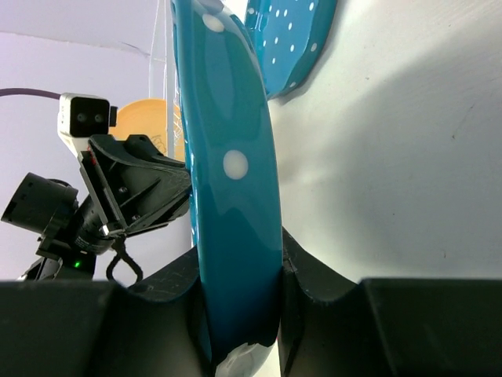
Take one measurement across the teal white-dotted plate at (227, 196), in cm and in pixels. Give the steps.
Real size ≈ 2.5 cm
Opposite edges: (191, 178), (277, 170)
Size in the image = √((277 - 191)² + (178 - 170)²) = 86 px
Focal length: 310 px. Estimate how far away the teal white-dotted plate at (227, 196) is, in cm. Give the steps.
Depth = focal length × real size / size in the image = 310 × 2.5 / 86 = 9.0 cm
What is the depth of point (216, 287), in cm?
8.4
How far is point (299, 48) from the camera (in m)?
0.321
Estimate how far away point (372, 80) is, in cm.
23.6
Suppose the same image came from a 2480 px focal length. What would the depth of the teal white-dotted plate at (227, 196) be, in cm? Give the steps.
Depth = focal length × real size / size in the image = 2480 × 2.5 / 86 = 72.1 cm
